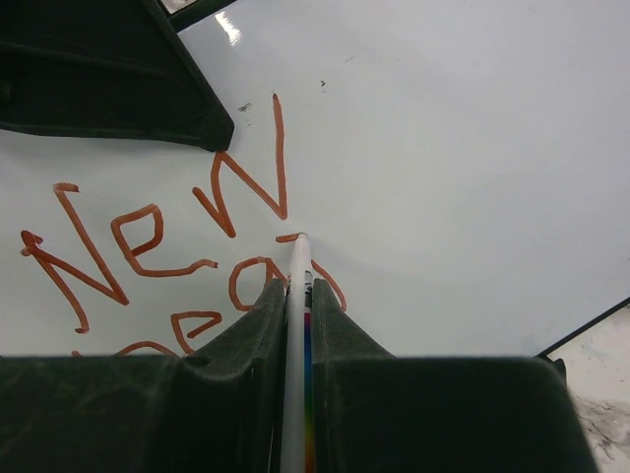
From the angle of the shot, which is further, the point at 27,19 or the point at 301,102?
the point at 301,102

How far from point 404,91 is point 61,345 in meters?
0.197

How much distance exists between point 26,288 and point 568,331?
0.341 m

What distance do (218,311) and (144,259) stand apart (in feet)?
0.146

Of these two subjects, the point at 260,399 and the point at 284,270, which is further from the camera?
the point at 284,270

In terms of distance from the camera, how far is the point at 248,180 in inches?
6.76

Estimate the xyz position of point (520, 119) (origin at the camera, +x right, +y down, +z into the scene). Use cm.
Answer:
(10.5, -6.2, 19.9)

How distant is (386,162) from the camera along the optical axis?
18.7cm

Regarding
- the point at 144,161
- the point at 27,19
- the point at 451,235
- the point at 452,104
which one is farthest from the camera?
the point at 451,235

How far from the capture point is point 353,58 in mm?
163

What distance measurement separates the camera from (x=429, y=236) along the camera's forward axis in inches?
8.37

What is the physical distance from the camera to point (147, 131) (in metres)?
0.139

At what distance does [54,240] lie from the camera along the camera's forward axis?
6.25 inches

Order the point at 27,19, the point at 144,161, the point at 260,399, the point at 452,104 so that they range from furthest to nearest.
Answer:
the point at 452,104
the point at 144,161
the point at 27,19
the point at 260,399

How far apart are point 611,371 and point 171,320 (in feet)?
1.092

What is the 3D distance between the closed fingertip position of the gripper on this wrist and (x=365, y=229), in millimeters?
64

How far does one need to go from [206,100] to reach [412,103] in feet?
0.307

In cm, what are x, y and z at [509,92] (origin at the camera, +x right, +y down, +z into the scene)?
(9.6, -7.3, 19.1)

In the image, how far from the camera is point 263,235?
0.185m

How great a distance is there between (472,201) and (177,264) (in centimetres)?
15.6

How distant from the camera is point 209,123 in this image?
5.85 inches

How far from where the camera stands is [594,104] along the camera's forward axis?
210mm

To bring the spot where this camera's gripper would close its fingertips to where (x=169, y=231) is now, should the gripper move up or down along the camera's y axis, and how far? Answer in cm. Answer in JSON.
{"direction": "up", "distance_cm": 2.3}

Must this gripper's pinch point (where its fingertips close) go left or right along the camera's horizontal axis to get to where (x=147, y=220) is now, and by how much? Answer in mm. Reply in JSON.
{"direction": "left", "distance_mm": 68}

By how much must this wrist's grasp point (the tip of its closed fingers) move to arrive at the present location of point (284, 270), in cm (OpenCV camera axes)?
(-1.1, -0.4, 4.7)

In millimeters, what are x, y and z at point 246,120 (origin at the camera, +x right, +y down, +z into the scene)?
(-30, -49, 161)

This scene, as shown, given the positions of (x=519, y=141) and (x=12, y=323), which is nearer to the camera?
(x=12, y=323)
